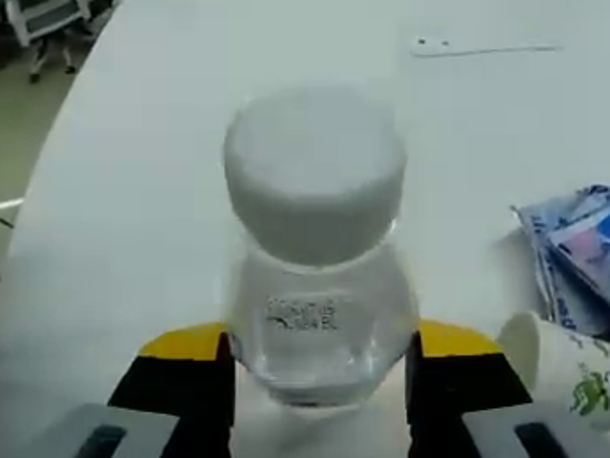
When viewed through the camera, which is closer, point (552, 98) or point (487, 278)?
point (487, 278)

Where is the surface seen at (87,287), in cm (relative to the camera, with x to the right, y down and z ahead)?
(-16.4, 5.1, 25.1)

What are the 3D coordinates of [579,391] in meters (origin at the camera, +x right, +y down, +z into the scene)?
(0.125, 0.084, 0.131)

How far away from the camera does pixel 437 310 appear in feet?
0.760

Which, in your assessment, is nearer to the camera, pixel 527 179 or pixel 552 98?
pixel 527 179

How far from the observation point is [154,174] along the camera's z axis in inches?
12.52

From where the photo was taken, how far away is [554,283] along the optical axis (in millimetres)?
212

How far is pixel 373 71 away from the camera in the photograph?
40.0 centimetres

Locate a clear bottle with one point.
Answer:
(317, 269)

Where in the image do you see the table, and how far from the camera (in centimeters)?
(327,39), 45.2 centimeters

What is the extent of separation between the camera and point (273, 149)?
64mm

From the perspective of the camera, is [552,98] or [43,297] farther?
[552,98]

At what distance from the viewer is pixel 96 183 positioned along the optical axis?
1.033 ft

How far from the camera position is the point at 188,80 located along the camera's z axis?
409 millimetres

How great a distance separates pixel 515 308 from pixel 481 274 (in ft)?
0.115

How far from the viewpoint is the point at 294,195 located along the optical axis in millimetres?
60

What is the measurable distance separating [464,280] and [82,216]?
12.24 inches

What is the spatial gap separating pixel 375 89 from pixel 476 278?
0.233m

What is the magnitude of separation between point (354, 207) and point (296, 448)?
0.181 m
